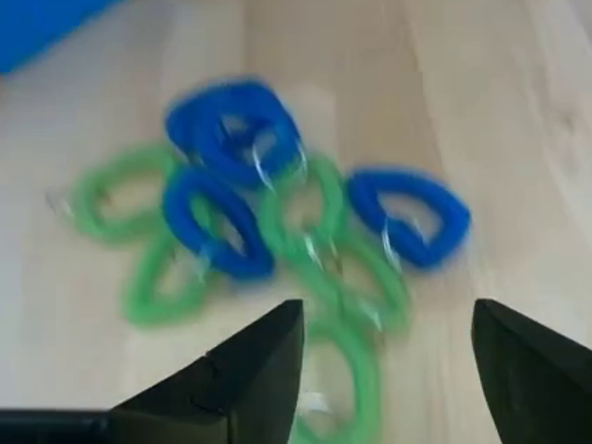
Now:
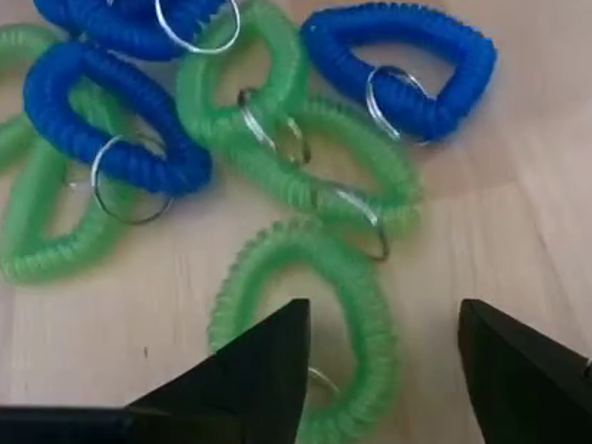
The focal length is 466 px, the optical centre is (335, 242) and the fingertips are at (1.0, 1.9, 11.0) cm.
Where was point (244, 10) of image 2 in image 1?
[309, 163]
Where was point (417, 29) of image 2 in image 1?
[423, 193]
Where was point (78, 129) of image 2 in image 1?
[195, 230]
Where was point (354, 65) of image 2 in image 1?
[378, 211]
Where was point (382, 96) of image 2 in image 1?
[393, 235]
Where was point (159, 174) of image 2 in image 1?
[241, 267]
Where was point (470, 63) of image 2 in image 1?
[454, 224]
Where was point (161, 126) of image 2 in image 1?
[245, 233]
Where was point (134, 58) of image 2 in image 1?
[233, 184]
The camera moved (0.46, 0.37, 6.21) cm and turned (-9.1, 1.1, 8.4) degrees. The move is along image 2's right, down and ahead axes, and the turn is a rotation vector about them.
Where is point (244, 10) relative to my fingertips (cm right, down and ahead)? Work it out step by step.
In image 1: (309, 163)
Lens distortion: small
Without the rotation = (309, 163) rotated by (9.1, -1.1, -8.4) degrees = (281, 90)
Parallax in y = 90 - 10 = 80 px
Pixels from centre = 90 - 242 = -152 px
Depth = (focal length × move down - pixels from centre × move ahead) / parallax = (466 × 0.37 - (-152) × 6.21) / 80 = (172.42 - (-943.92)) / 80 = 1116.34 / 80 = 14.0 cm
Right of the camera = (x - centre x) × depth / focal length = (244 - 335) × 14.0 / 466 = -2.7 cm
Down from the camera = (y - centre y) × depth / focal length = (10 - 242) × 14.0 / 466 = -7.0 cm
Offset = (right, down, depth) - fingertips = (-2.7, -7.0, 14.0) - (1.0, 1.9, 11.0) = (-3.7, -8.9, 3.0) cm
Would the fingertips close on that exact spot? no
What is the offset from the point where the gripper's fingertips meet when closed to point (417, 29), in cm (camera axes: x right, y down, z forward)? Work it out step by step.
In image 1: (423, 193)
Lens distortion: small
Without the rotation = (423, 193) rotated by (9.1, -1.1, -8.4) degrees = (403, 105)
Parallax in y = 105 - 29 = 76 px
Pixels from centre = 105 - 242 = -137 px
Depth = (focal length × move down - pixels from centre × move ahead) / parallax = (466 × 0.37 - (-137) × 6.21) / 76 = (172.42 - (-850.77)) / 76 = 1023.19 / 76 = 13.5 cm
Right of the camera = (x - centre x) × depth / focal length = (417 - 335) × 13.5 / 466 = 2.4 cm
Down from the camera = (y - centre y) × depth / focal length = (29 - 242) × 13.5 / 466 = -6.2 cm
Offset = (right, down, depth) - fingertips = (2.4, -6.2, 13.5) - (1.0, 1.9, 11.0) = (1.4, -8.1, 2.5) cm
Would the fingertips close on that exact spot? no
